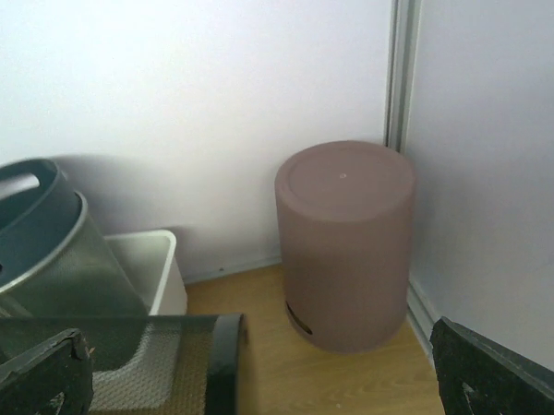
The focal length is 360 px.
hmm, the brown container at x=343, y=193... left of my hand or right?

The answer is right.

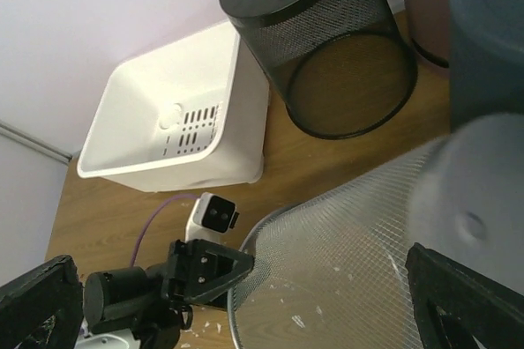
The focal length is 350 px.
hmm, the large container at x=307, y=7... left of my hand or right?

The answer is right.

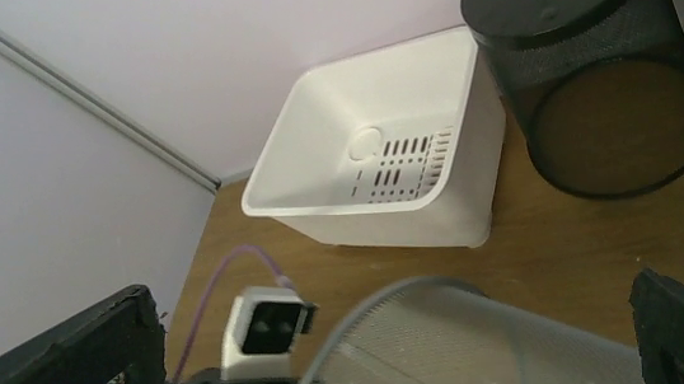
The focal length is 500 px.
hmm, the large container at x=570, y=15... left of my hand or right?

The answer is right.

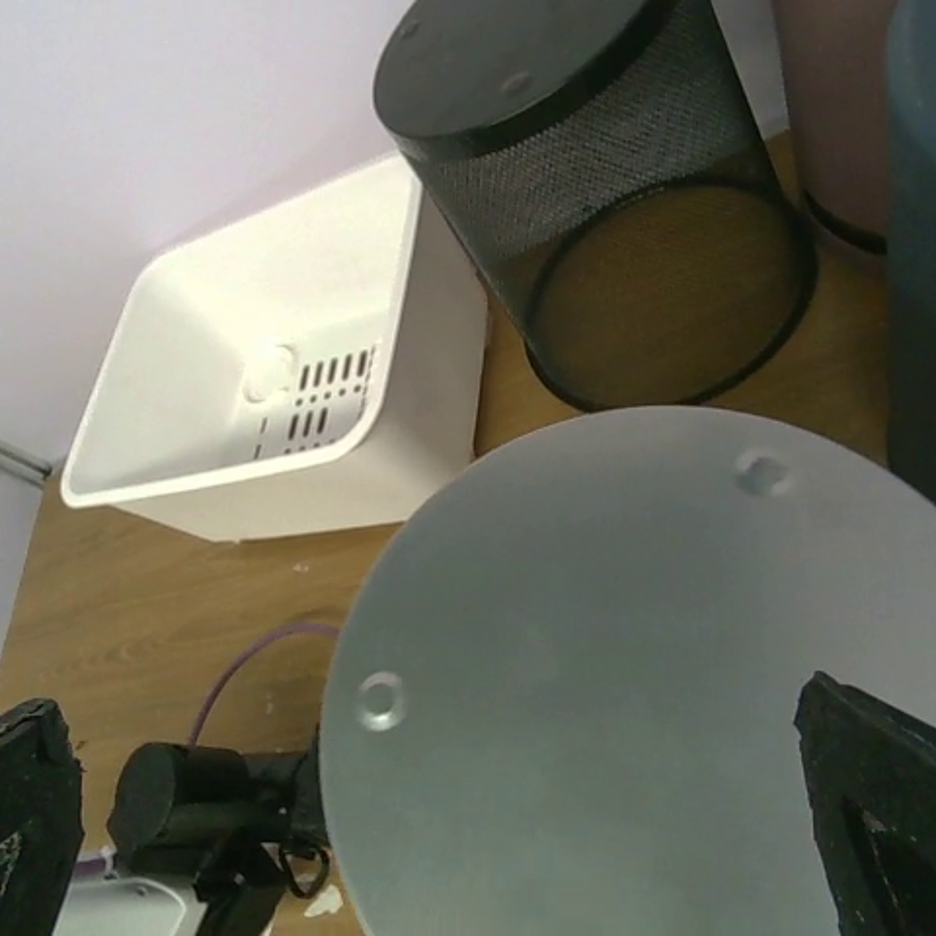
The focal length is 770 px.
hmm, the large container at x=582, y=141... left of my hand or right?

The answer is right.

